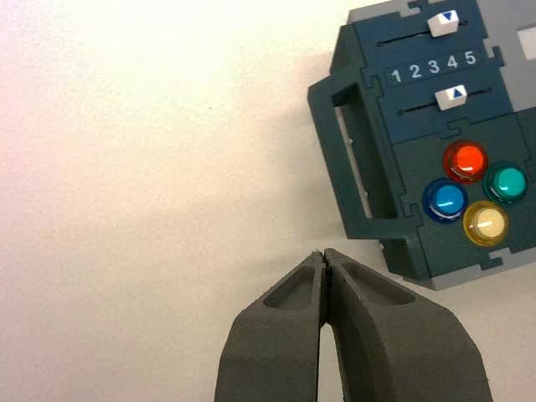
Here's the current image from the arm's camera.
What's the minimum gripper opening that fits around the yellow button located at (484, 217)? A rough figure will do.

About 31 millimetres.

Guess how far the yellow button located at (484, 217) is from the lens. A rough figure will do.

About 263 millimetres.

